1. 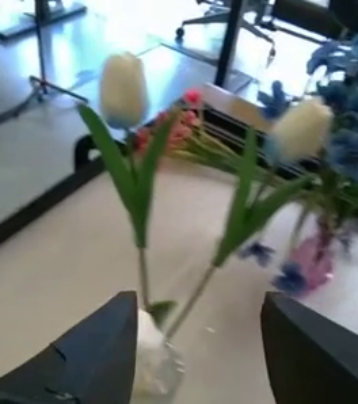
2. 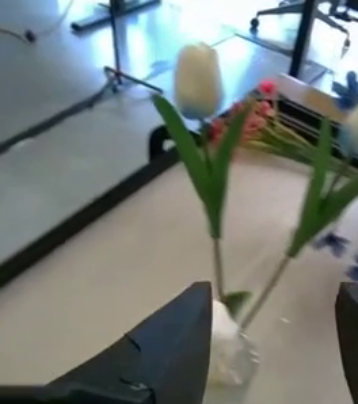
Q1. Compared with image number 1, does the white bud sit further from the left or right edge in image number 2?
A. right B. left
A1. B. left

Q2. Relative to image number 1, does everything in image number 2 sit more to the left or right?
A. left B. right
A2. B. right

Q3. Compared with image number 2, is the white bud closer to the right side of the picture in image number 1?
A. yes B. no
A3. B. no

